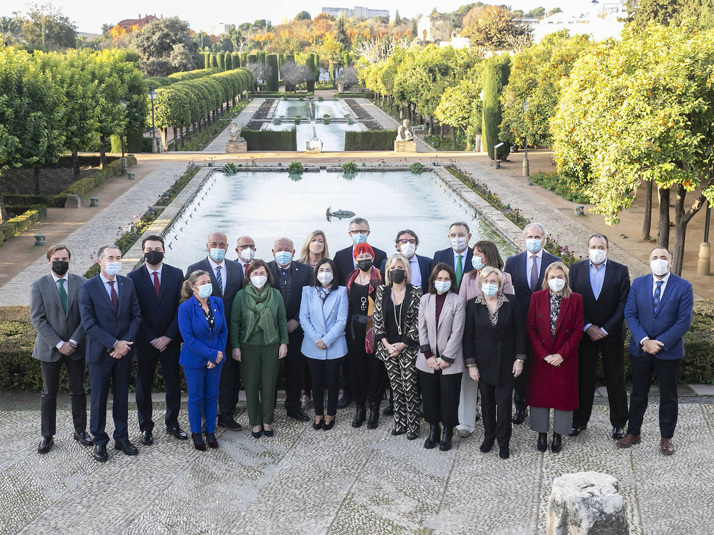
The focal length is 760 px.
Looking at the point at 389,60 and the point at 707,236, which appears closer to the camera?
the point at 707,236

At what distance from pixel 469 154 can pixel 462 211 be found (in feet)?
39.4

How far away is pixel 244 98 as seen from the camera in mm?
72284

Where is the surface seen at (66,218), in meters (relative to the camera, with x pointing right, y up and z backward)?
(-7.46, 1.27, -19.50)

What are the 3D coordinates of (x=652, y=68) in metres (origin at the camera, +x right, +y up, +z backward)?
(4.67, 3.16, -12.04)

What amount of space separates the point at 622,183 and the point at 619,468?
7261 mm

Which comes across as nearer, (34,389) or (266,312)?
(266,312)

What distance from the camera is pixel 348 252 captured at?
300 inches

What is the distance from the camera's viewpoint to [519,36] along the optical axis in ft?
210

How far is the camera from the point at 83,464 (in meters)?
6.24

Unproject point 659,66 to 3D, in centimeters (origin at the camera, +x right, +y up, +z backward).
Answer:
(467, 311, -1176)

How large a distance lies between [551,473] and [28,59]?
2154 centimetres

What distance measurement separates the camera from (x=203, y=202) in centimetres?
2207

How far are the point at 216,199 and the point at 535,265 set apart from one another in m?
16.7

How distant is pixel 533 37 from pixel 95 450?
224ft

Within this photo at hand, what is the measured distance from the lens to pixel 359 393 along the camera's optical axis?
711cm

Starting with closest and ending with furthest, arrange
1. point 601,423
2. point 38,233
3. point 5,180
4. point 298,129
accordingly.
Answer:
point 601,423, point 38,233, point 5,180, point 298,129

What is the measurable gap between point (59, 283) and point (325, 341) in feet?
7.65

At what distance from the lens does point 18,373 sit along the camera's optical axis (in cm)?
798

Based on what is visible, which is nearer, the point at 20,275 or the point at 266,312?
the point at 266,312

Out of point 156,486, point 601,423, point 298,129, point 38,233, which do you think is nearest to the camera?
point 156,486

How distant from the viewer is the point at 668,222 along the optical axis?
13.8 meters

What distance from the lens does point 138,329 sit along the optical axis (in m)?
6.51
